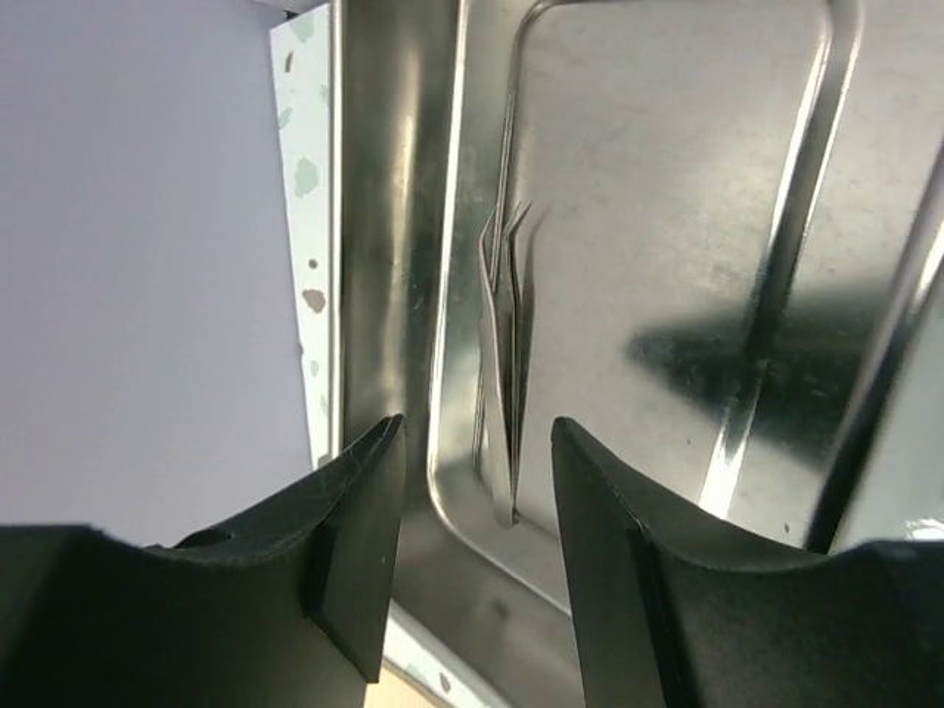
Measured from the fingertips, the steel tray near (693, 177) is 8.8cm away.
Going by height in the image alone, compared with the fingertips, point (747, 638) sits lower.
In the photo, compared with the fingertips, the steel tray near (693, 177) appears higher.
